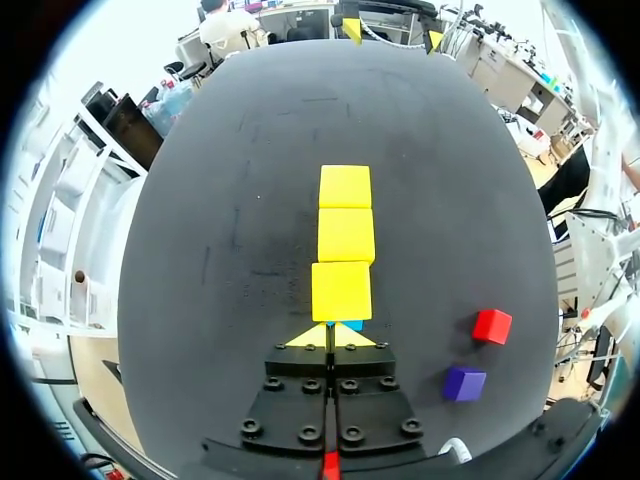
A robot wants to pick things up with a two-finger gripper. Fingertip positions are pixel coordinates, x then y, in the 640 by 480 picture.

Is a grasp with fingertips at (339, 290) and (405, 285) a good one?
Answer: No

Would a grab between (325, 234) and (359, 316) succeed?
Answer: No

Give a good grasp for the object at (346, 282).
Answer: [[306, 248], [381, 249]]

